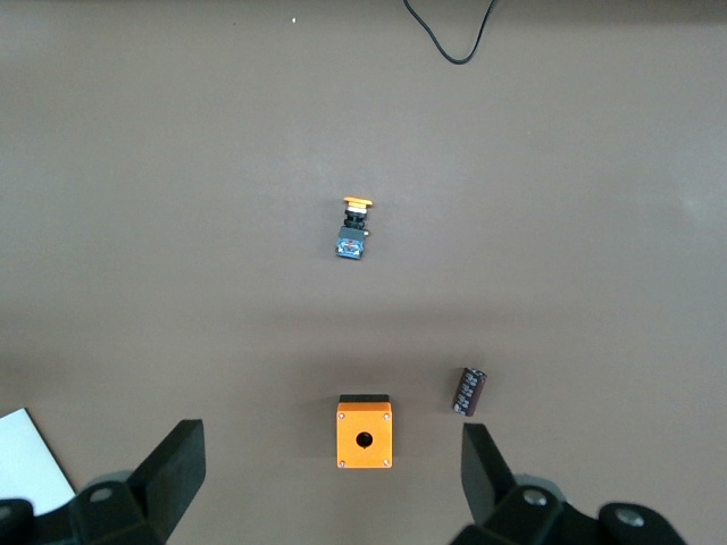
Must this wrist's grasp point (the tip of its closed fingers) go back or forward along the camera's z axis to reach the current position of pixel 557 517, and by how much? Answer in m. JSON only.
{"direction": "back", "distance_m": 0.065}

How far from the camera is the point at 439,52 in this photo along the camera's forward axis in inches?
23.23

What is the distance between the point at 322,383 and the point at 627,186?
0.511 m

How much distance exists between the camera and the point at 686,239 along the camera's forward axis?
0.614m

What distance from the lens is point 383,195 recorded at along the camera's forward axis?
1.996ft

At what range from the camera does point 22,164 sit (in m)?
0.604

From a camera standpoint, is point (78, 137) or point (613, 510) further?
point (78, 137)

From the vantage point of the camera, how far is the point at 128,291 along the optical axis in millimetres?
621

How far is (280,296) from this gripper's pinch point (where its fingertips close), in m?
0.472

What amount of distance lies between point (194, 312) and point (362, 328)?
9.46 inches

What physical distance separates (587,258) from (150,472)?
0.627m

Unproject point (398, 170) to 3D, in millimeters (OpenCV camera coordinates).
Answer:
(44, -142, 605)

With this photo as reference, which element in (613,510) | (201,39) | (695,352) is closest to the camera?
(613,510)

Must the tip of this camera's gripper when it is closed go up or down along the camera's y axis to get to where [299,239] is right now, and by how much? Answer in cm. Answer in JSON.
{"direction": "up", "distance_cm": 10.9}

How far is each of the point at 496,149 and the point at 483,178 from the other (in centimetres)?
4.4

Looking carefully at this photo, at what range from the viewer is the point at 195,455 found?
5.69 inches

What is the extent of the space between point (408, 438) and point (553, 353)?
0.244 meters

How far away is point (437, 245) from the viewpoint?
2.018 ft

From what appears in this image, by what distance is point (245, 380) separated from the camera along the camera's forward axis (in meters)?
0.633

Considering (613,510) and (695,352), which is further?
(695,352)

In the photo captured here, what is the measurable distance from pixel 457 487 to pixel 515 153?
0.490 m

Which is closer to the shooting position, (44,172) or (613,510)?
(613,510)

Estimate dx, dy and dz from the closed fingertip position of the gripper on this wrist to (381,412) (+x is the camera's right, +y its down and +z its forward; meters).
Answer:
(0.030, 0.121, 0.409)

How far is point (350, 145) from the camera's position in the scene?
60.2 cm

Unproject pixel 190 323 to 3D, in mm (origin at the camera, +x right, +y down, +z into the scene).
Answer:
(-251, 70, 626)

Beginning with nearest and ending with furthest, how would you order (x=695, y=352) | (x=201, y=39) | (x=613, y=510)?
(x=613, y=510), (x=201, y=39), (x=695, y=352)

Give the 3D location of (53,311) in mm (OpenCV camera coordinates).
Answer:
(-448, 54, 624)
